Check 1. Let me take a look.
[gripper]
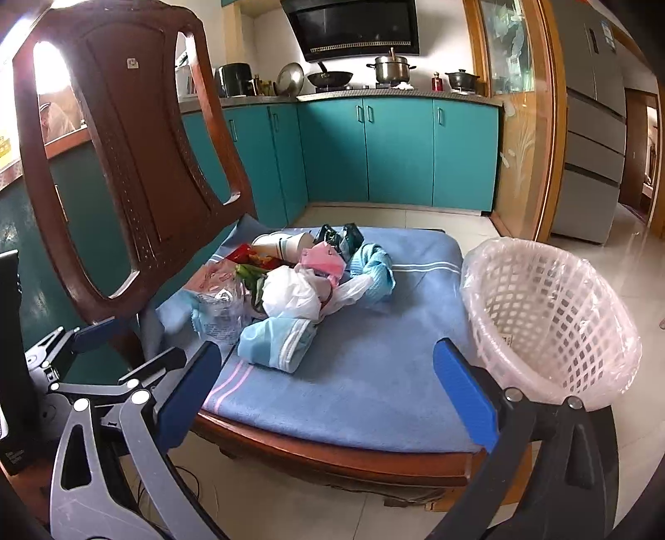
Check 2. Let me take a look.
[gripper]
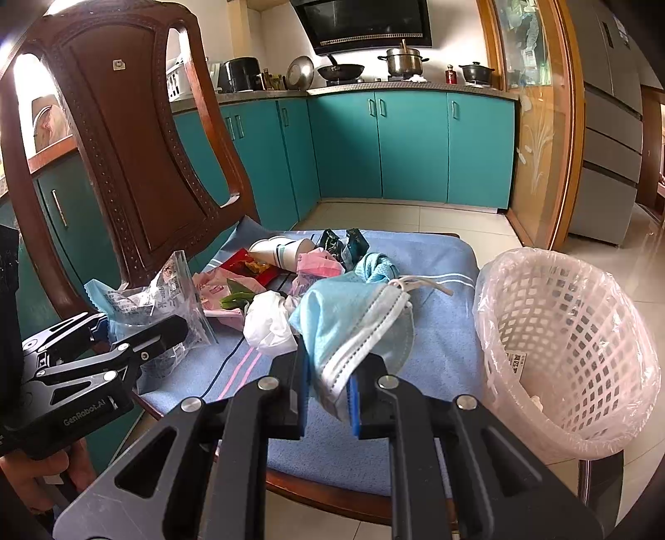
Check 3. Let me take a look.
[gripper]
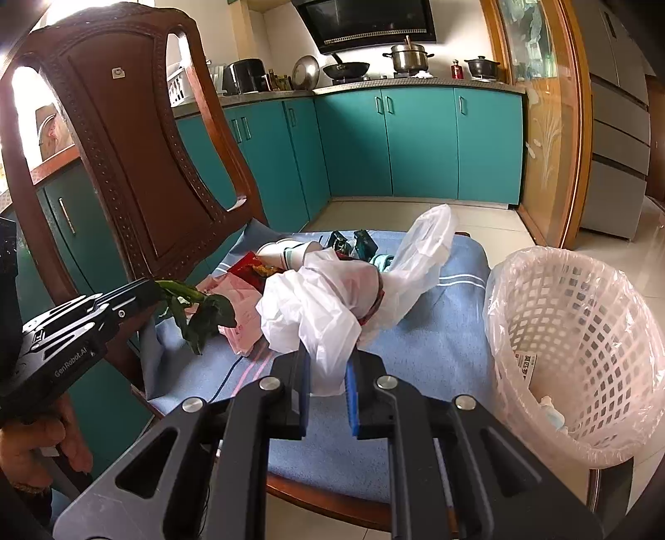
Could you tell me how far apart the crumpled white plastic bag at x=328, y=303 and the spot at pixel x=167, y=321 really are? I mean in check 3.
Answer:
36.2 centimeters.
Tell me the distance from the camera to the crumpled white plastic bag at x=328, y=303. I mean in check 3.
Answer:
11.3 centimeters.
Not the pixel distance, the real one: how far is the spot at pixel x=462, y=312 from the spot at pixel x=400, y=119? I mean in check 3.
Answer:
137.1 centimeters.
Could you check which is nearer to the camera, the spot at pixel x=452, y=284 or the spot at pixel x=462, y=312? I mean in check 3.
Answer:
The spot at pixel x=462, y=312.
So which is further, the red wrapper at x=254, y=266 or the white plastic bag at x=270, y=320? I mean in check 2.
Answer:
The red wrapper.
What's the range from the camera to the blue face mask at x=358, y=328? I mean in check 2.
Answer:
9.7 centimeters.
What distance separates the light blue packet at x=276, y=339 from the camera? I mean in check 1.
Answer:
23.6 centimeters.
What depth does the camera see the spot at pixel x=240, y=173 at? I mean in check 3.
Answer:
45.3 centimeters.
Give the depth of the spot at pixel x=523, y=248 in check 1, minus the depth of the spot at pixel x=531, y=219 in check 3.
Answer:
-78.6 centimeters.
